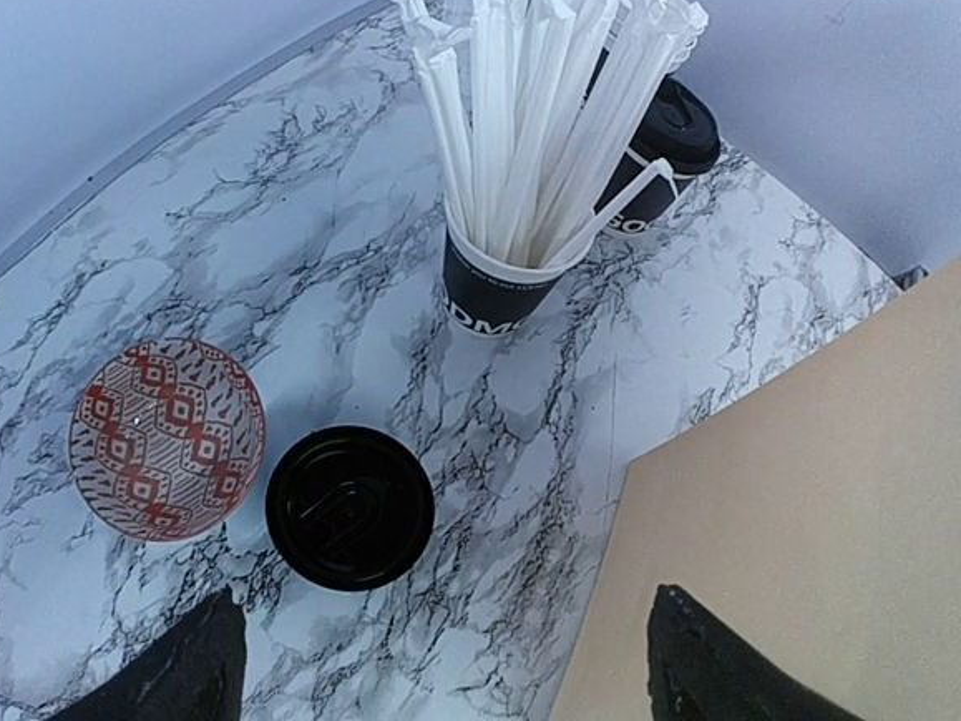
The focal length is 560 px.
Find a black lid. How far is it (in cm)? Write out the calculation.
Position in the image: (351, 497)
Edges: (266, 509), (432, 509)
Apparent size = 432 - 266 = 166 px
True size ≈ 8.9 cm
Distance from the camera = focal length * true size / apparent size = 560 * 8.9 / 166 = 30.0 cm
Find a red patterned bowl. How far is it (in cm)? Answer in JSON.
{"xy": [166, 437], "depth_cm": 31.9}
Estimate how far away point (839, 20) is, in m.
0.42
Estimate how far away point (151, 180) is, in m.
0.42
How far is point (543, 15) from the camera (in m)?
0.23
